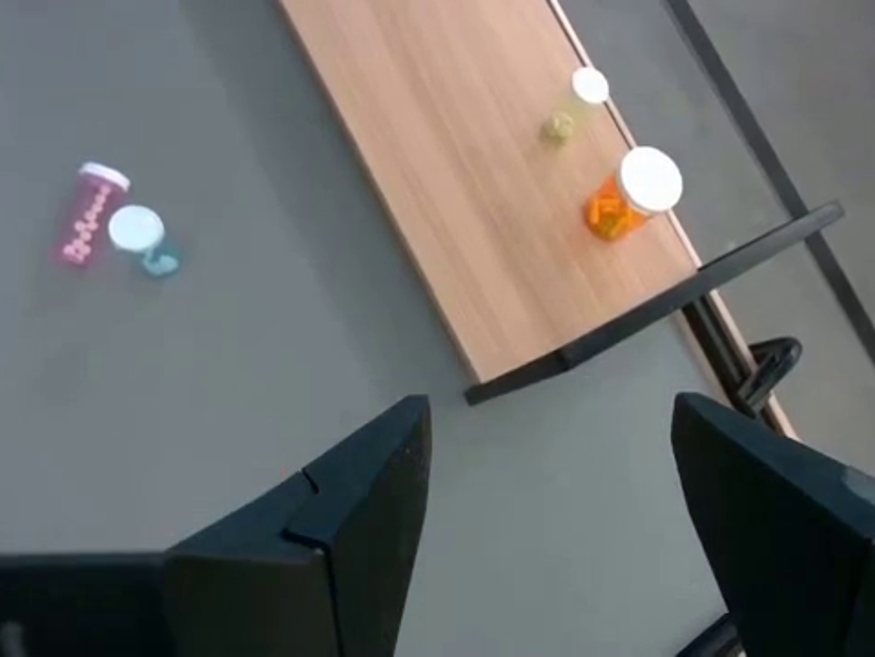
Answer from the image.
**Question:** Would sliding the pink bottle near (x=102, y=183) leftward in the image start closing the horizontal gap to the orange bottle near (x=642, y=190)?
A) yes
B) no
**Answer:** B

**Question:** Which way should I push the orange bottle near (x=642, y=190) to get it farther from the pink bottle near (x=102, y=183): left or right, from the camera's view?
A) right
B) left
**Answer:** A

